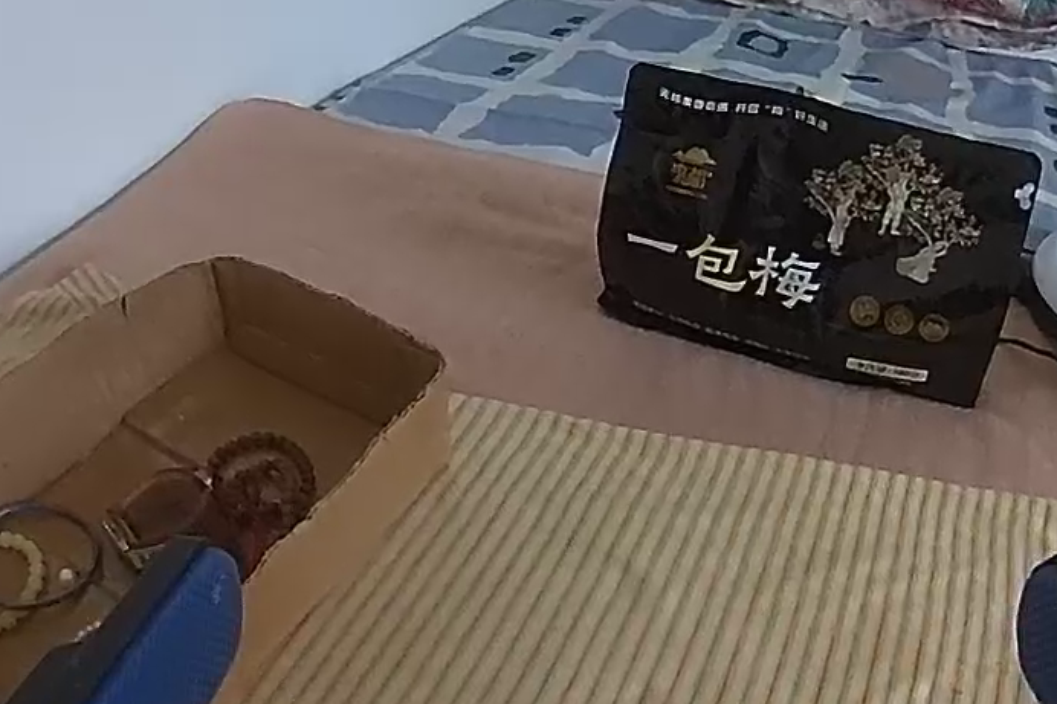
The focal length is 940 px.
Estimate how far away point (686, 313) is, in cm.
54.6
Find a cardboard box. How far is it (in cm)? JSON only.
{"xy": [217, 352], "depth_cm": 48.9}
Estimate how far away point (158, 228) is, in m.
0.613
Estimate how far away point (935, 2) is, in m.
1.153
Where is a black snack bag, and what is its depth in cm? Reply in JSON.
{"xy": [785, 226], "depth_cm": 51.7}
